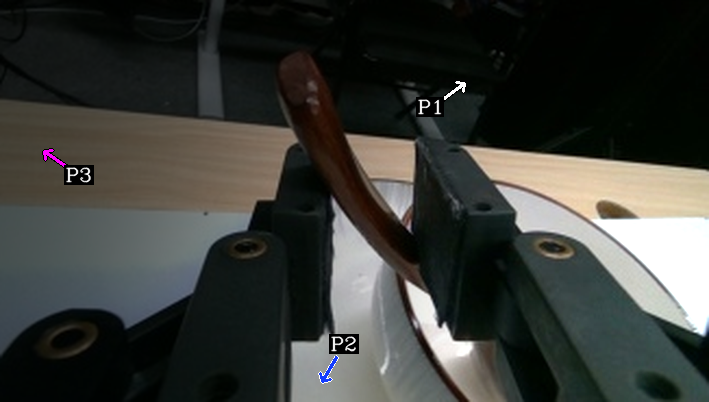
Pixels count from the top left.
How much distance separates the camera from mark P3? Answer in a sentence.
Its depth is about 24.9 cm.
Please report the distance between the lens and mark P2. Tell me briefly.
Approximately 18.2 cm.
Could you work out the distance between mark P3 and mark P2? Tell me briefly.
~19.5 cm
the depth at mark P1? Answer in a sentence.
It's about 110.3 cm away.
